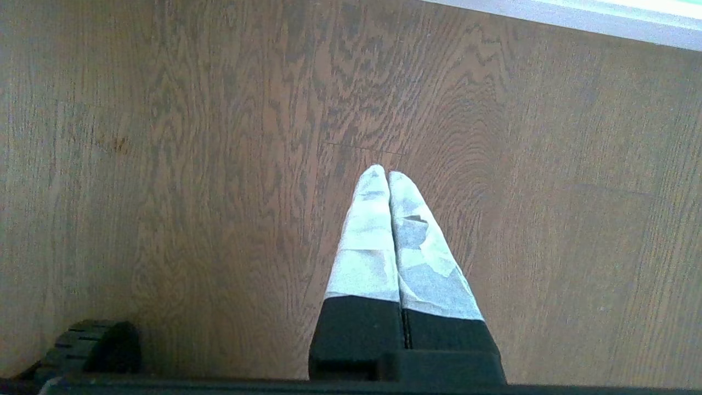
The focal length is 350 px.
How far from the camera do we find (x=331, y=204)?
54.7 cm

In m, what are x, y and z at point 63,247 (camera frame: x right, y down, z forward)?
(-0.447, 0.072, 0.538)

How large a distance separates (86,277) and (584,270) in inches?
31.79

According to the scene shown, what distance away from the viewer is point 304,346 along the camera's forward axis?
58.5 cm

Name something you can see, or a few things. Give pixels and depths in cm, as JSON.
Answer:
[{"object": "brown wood-grain floor", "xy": [164, 164], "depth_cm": 52.5}]

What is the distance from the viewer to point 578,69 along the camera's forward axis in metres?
0.521

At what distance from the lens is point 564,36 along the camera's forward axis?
0.509m

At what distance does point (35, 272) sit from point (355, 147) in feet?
1.748

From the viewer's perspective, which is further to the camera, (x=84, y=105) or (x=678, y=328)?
(x=678, y=328)

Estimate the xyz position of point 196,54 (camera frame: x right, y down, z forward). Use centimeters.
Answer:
(-22.5, -21.0, 50.1)

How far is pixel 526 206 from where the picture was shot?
56.3cm

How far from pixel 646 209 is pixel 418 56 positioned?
449 millimetres

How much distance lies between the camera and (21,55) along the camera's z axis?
495mm

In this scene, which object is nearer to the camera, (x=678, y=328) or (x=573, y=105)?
(x=573, y=105)

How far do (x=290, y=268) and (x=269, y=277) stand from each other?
0.037 m

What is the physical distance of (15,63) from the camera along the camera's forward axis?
1.628ft

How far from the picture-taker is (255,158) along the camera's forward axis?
0.529 m

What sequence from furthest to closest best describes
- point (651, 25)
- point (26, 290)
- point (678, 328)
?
point (678, 328)
point (26, 290)
point (651, 25)
